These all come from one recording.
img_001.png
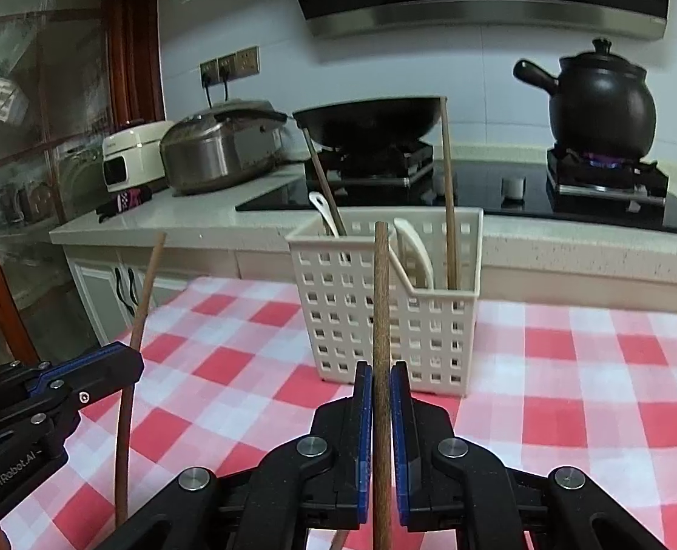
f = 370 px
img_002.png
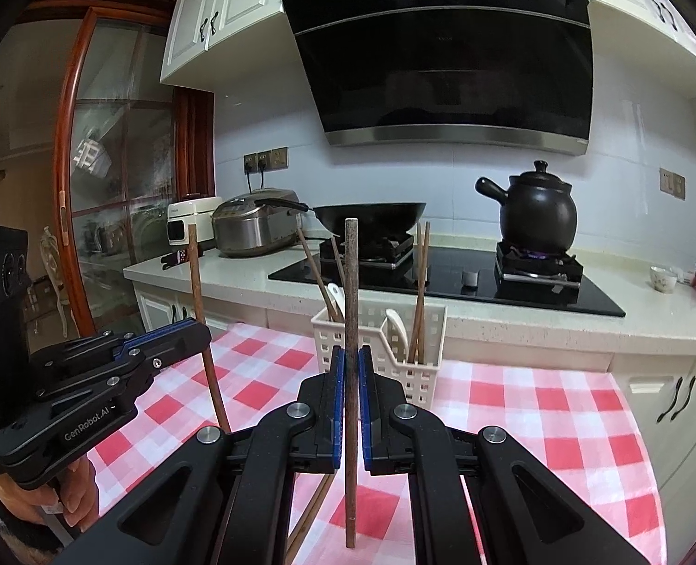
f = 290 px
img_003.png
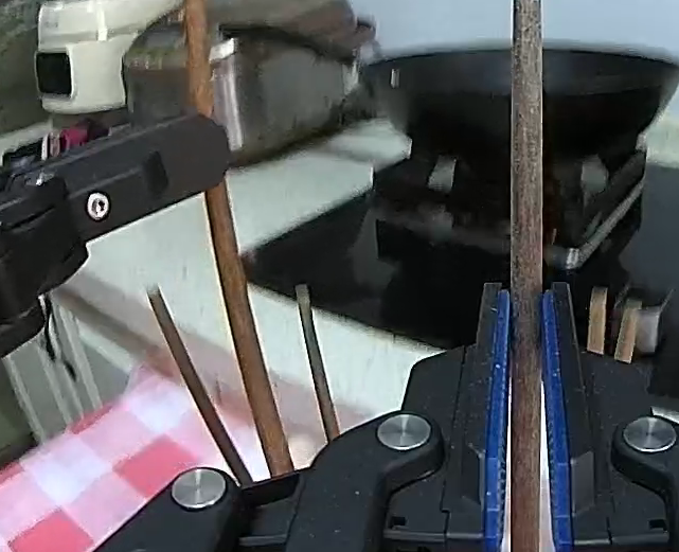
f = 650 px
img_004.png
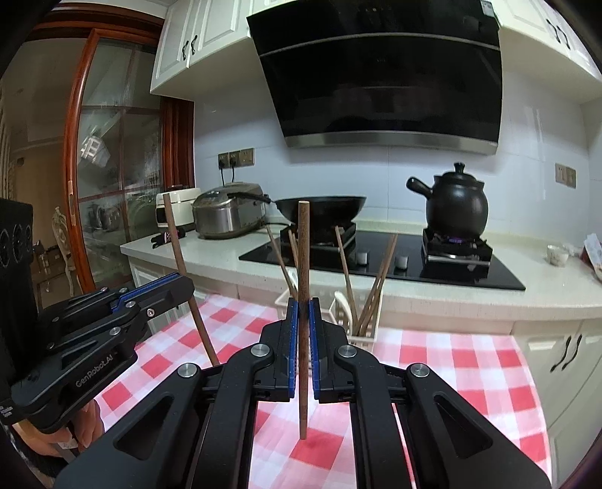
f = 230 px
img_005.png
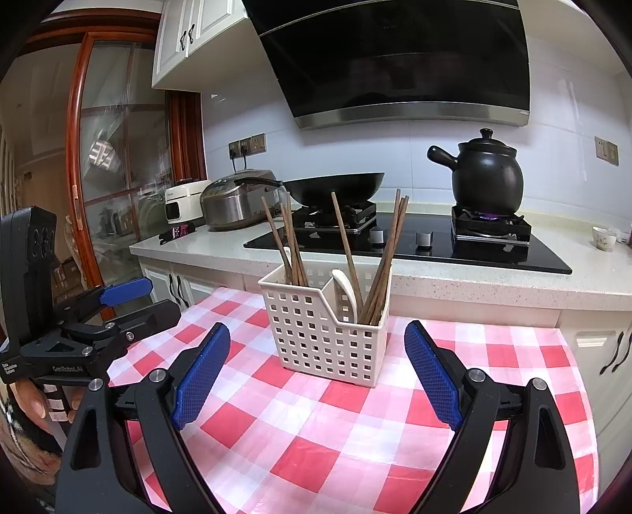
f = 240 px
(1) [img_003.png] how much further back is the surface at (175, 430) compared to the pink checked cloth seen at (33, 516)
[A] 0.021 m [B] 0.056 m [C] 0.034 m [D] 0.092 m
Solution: D
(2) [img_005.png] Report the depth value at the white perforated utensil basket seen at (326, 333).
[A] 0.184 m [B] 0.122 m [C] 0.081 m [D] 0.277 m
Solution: D
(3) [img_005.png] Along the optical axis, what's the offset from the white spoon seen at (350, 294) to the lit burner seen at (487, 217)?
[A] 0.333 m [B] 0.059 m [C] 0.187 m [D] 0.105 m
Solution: C
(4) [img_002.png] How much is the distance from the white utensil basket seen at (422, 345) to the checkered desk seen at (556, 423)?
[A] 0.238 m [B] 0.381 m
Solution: A
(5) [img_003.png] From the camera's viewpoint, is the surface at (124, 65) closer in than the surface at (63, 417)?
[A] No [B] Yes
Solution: B
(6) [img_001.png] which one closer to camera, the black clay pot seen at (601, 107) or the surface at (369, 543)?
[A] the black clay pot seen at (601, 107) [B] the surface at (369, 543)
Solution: B
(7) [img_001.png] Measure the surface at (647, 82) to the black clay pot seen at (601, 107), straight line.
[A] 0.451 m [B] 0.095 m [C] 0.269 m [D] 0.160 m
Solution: A
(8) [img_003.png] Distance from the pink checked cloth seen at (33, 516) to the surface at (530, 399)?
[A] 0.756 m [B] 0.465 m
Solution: B
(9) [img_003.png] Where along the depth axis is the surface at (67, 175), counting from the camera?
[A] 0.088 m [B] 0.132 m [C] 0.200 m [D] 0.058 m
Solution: B
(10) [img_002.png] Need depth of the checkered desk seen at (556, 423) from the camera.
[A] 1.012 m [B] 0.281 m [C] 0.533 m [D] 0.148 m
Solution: B
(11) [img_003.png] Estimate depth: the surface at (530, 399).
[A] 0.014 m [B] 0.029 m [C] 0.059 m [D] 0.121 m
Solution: D
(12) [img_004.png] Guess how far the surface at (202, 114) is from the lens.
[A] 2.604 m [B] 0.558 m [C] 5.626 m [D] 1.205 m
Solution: D
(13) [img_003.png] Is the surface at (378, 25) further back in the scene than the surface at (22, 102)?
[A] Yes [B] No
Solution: B
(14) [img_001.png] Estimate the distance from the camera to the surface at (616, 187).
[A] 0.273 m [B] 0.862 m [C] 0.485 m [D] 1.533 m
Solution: C
